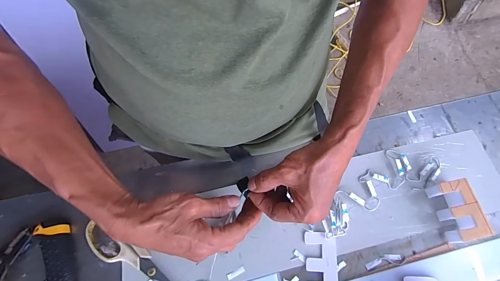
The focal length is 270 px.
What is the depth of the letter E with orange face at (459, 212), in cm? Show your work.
Endpoints: (446, 181), (472, 241)
Physical size: about 10.0 cm
Size in pixels = sqrt((472 - 446)^2 + (241 - 181)^2) = 65 px
Depth = focal length * physical size / size in pixels = 270 * 10.0 / 65 = 41.5 cm
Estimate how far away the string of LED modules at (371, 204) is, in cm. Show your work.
Endpoints: (322, 223), (436, 158)
Physical size: about 21.2 cm
Size in pixels = sqrt((436 - 322)^2 + (223 - 158)^2) = 131 px
Depth = focal length * physical size / size in pixels = 270 * 21.2 / 131 = 43.7 cm
